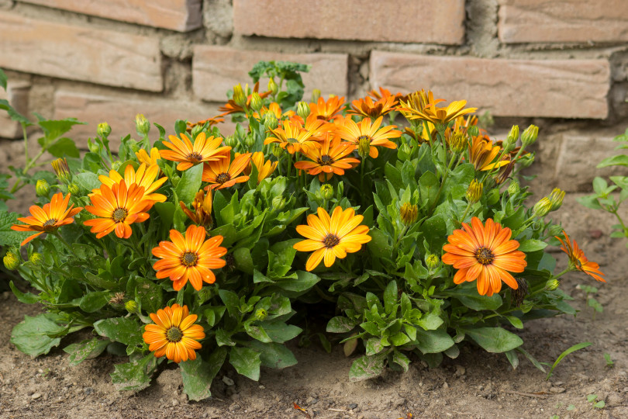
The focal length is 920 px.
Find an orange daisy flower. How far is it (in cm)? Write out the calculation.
Pixel: (484, 256)
Opposite edges: (448, 237), (522, 271)
Span in the image = sqrt((522 - 448)^2 + (271 - 237)^2) = 81 px
Actual span: about 5.7 cm
Distance = focal length * actual span / span in the image = 920 * 5.7 / 81 = 64.7 cm
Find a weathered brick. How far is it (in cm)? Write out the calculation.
Pixel: (502, 84)
Opposite edges: (372, 70), (607, 93)
Span in the image = sqrt((607 - 372)^2 + (93 - 70)^2) = 236 px
Actual span: about 24.2 cm
Distance = focal length * actual span / span in the image = 920 * 24.2 / 236 = 94.3 cm
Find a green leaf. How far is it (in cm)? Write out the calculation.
Pixel: (495, 339)
Opposite edges: (465, 332), (522, 344)
Span in the image = sqrt((522 - 465)^2 + (344 - 332)^2) = 58 px
Actual span: about 4.4 cm
Distance = focal length * actual span / span in the image = 920 * 4.4 / 58 = 69.8 cm
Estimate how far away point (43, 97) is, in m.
1.03
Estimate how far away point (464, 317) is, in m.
0.71
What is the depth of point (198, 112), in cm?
99.8
